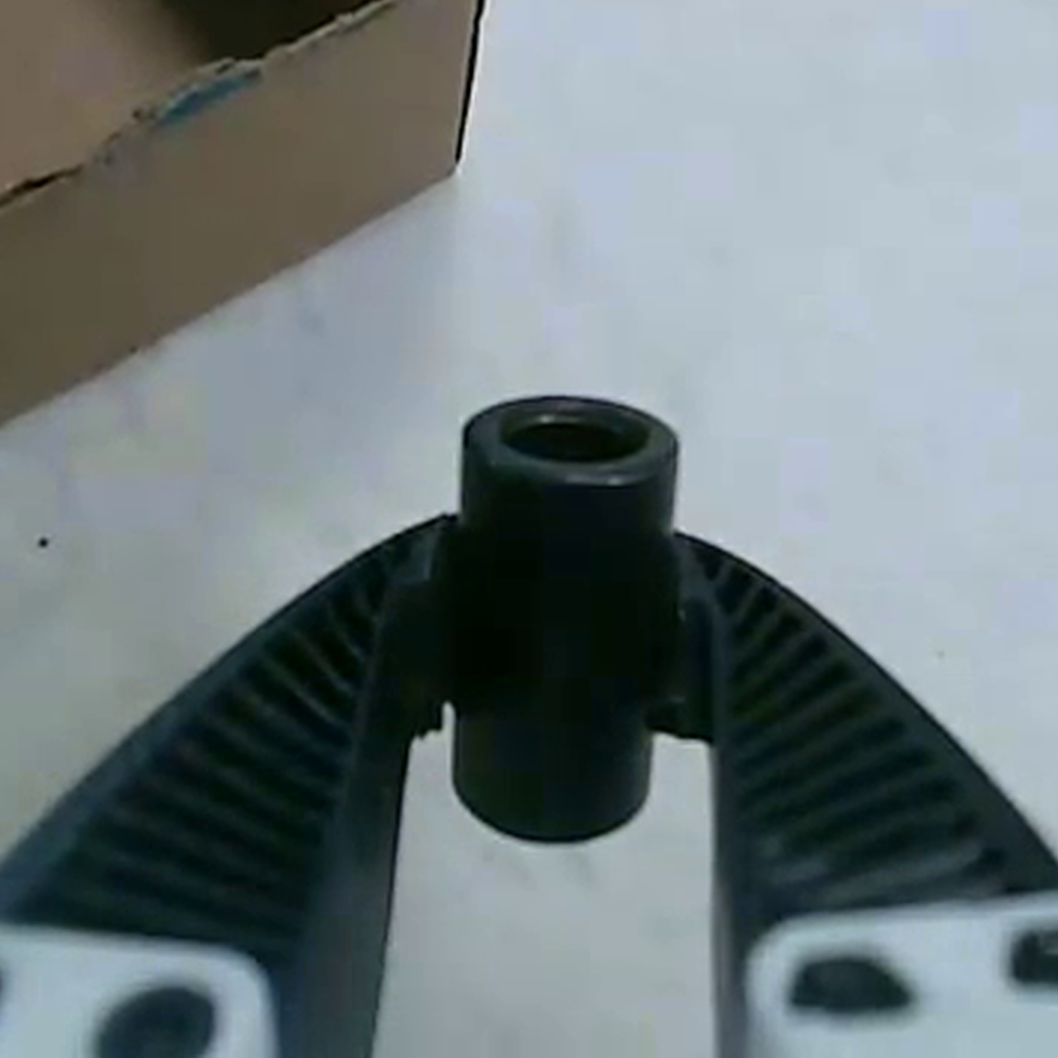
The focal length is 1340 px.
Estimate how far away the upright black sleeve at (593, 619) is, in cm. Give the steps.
Actual span ≈ 2.1 cm
Opposite edges: (454, 619), (680, 619)
Span in the image = 680 - 454 = 226 px
Distance from the camera = focal length × actual span / span in the image = 1340 × 2.1 / 226 = 12.5 cm
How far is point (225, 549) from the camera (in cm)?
17.9
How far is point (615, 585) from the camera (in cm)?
12.0
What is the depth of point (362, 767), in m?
0.10
